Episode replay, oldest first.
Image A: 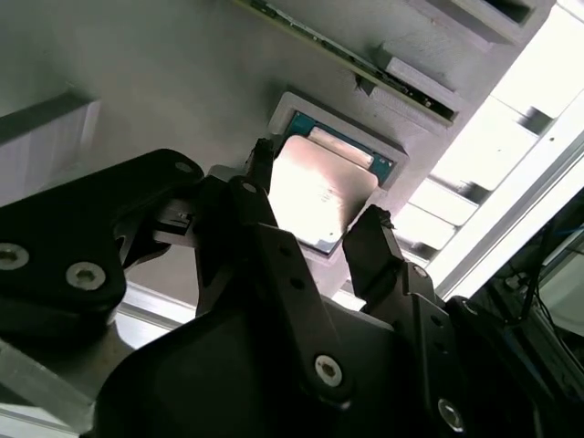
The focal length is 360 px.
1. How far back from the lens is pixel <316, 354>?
0.065 m.
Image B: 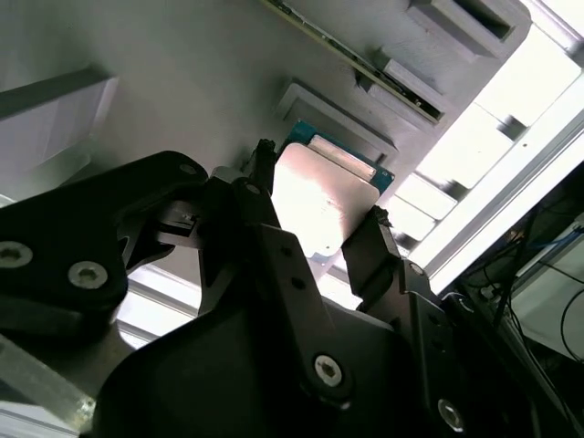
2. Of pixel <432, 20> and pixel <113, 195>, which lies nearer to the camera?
Pixel <113, 195>.
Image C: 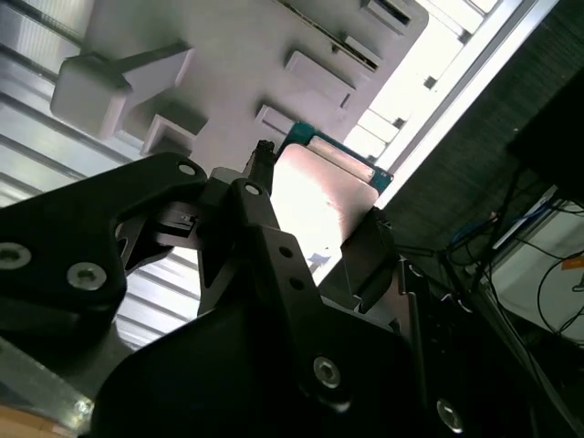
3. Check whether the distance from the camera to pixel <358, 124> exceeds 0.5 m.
No.
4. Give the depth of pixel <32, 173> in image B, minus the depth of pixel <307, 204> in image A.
0.031 m.
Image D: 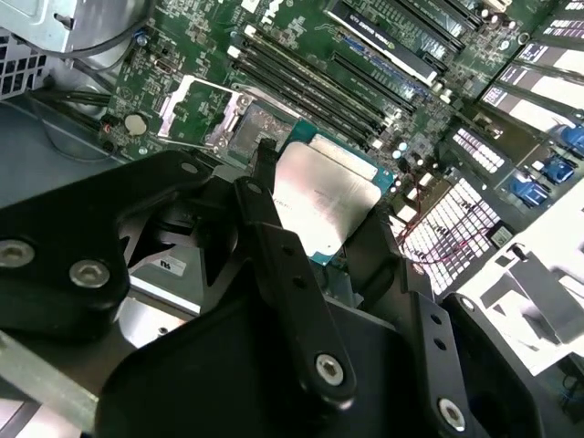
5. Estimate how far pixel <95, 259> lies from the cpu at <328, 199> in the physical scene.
0.096 m.
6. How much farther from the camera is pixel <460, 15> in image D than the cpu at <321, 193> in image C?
0.144 m.
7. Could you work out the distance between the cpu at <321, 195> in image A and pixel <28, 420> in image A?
0.313 m.
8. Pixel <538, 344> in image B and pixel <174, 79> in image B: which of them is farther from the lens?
Pixel <538, 344> in image B.
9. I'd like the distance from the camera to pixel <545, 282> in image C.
1.270 m.
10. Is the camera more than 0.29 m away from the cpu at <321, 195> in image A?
No.
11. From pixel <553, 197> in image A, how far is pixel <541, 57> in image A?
0.068 m.
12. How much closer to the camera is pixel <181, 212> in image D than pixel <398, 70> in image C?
0.190 m.
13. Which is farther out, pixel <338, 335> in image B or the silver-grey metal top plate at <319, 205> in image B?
The silver-grey metal top plate at <319, 205> in image B.
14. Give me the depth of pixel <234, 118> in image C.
0.306 m.
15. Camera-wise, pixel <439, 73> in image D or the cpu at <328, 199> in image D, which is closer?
The cpu at <328, 199> in image D.
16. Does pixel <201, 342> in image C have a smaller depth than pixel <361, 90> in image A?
Yes.
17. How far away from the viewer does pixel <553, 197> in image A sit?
0.175 m.
